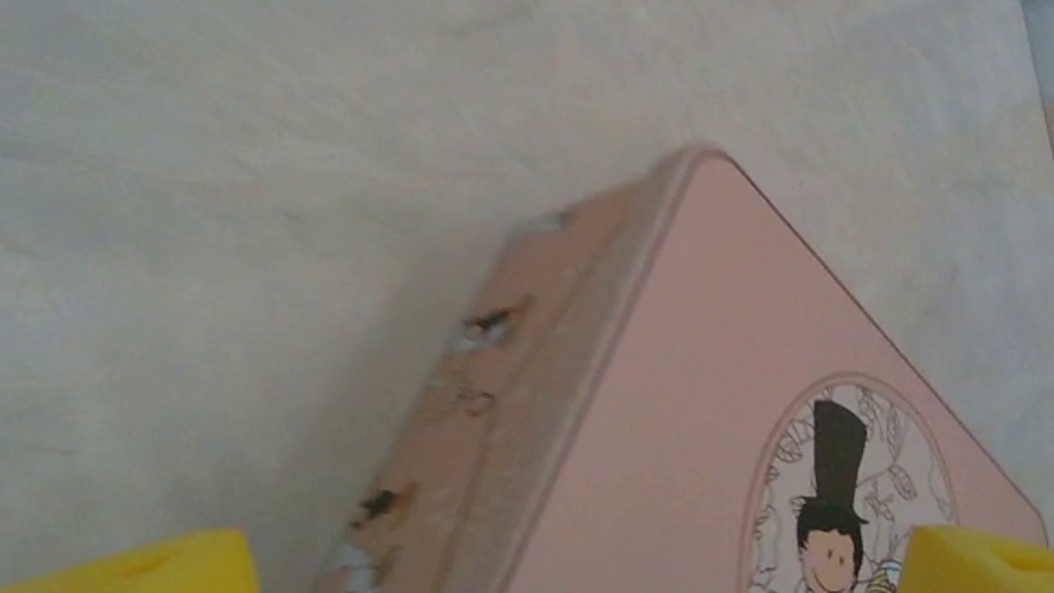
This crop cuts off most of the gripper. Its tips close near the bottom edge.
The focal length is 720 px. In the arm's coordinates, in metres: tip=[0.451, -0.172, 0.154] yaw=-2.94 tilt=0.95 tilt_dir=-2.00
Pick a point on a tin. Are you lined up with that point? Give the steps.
Tin: at (673, 477)
Spot straight below the gripper: (270, 527)
Offset right in the image ≈ 0.064 m
Offset up in the image ≈ 0.012 m
Image right, in the arm's axes = (cos(yaw), sin(yaw)) = (cos(-2.94), sin(-2.94)) = (-0.980, -0.200)
Image up, in the arm's axes = (-sin(yaw), cos(yaw)) = (0.200, -0.980)
Move = offset right * image right + offset up * image up = 0.064 * (-0.980, -0.200) + 0.012 * (0.200, -0.980) = (-0.060, -0.025) m
Goal = tip + move = (0.451, -0.172) + (-0.060, -0.025) = (0.391, -0.197) m
Length of the move = sqrt((-0.060)^2 + (-0.025)^2) = 0.065 m
Lined up (within 0.02 m)? 0.065 >= 0.02, so no
